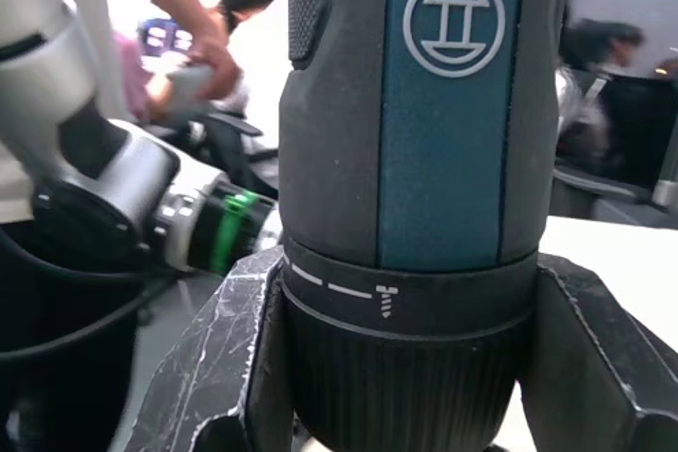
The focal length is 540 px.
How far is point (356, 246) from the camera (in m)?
0.069
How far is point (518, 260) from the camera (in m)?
0.073
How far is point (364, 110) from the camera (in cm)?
6.6
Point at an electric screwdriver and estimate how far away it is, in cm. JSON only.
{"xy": [419, 105], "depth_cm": 6.5}
